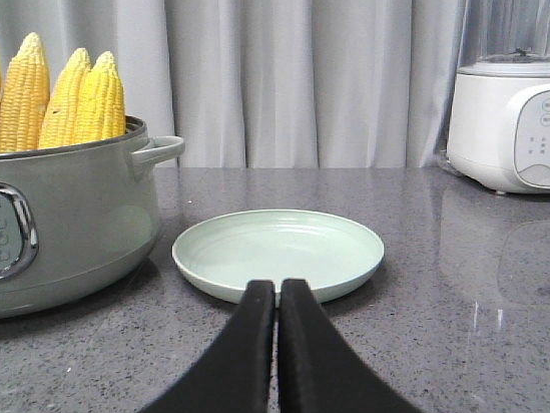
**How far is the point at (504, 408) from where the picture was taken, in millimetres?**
299

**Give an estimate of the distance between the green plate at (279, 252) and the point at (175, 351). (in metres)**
0.167

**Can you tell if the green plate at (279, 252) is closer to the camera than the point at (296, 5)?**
yep

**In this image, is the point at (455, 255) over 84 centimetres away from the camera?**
nope

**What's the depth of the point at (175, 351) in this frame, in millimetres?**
355

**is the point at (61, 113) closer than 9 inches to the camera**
nope

